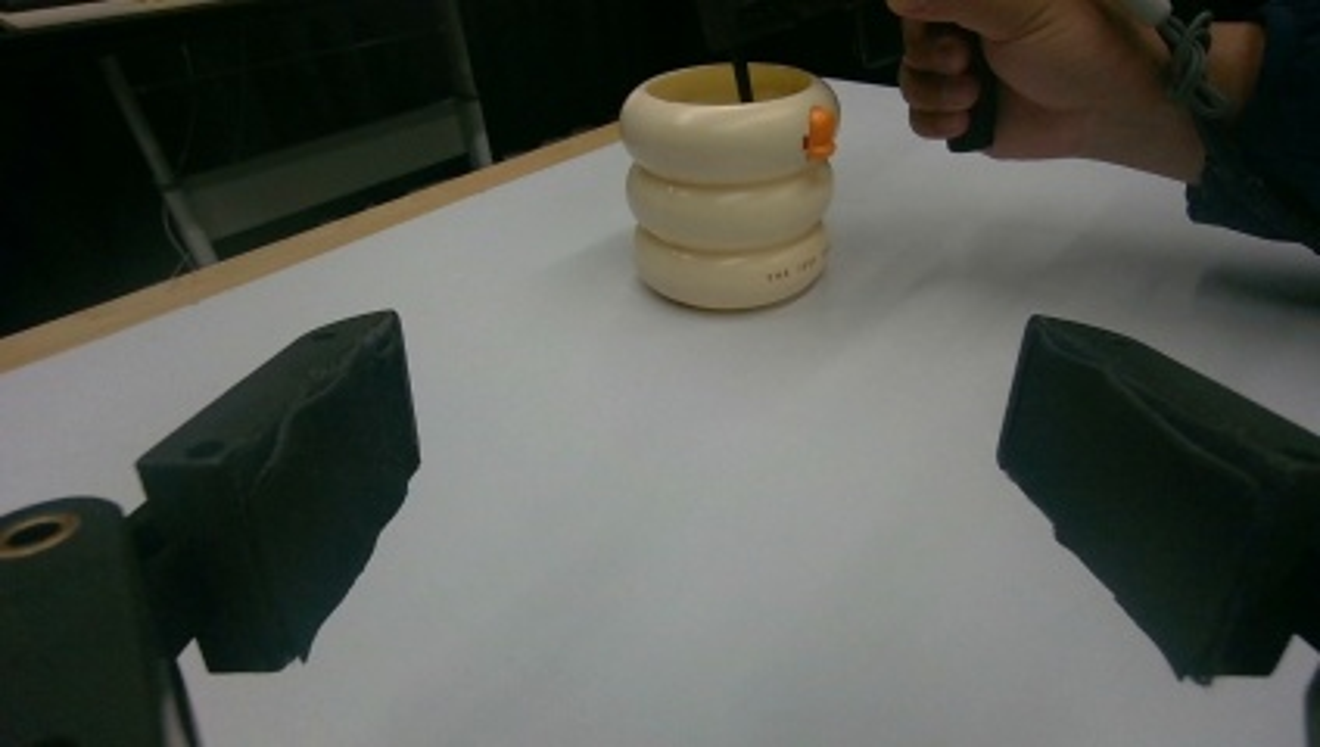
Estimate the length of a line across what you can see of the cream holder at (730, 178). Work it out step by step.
Physical size ~ 9.7 cm
Opposite edges: (627, 186), (832, 186)
Apparent size = 832 - 627 = 205 px
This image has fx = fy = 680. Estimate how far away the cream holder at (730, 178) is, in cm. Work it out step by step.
Depth = focal length * physical size / apparent size = 680 * 9.7 / 205 = 32.2 cm
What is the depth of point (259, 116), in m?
1.63
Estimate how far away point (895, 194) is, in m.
0.46
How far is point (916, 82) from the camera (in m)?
0.31
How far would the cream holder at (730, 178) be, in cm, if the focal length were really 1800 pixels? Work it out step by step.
Depth = focal length * physical size / apparent size = 1800 * 9.7 / 205 = 85.2 cm
